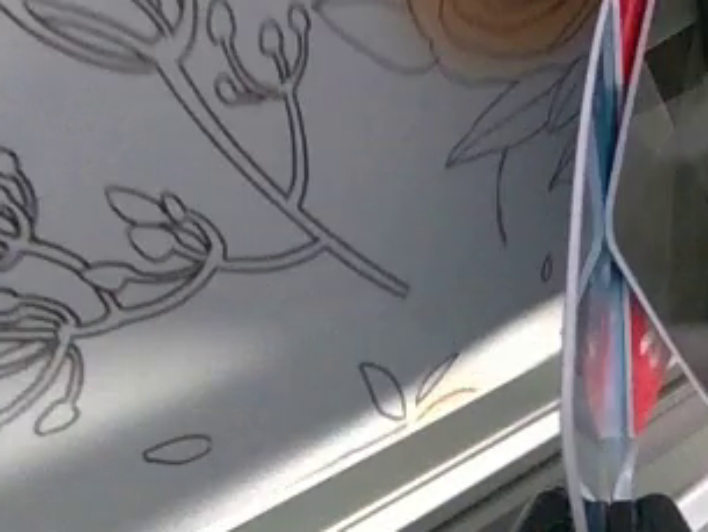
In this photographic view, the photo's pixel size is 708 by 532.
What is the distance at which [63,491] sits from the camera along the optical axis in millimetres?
102

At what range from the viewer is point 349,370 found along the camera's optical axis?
4.57 inches

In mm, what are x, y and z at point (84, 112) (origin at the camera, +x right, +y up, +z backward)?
(-22, 13, -90)

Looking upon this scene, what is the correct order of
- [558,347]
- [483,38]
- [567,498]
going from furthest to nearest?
[558,347] > [483,38] > [567,498]

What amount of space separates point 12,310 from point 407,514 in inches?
2.23

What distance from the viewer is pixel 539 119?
0.119 m

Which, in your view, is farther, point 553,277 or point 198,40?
point 553,277

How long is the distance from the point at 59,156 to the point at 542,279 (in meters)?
0.063

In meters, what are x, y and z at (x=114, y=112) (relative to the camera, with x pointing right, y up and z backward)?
(-0.020, 0.013, -0.092)

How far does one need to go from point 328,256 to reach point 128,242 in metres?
0.021

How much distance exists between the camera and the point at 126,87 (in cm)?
9.2

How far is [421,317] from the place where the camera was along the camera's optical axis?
11.9 cm

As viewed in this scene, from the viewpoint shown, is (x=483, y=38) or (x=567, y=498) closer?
(x=567, y=498)

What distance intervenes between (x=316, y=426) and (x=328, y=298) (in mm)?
15

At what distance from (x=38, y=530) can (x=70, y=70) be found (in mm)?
42

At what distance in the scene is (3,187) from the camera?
3.50 inches

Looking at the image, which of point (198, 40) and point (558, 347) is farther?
point (558, 347)

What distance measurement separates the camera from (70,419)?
10.0 cm

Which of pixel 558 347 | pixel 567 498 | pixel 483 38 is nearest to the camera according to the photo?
pixel 567 498

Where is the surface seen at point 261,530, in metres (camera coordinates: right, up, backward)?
(-0.009, -0.028, -0.116)

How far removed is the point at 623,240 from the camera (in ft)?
0.324

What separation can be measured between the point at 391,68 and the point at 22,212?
0.123ft

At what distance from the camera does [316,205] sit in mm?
106
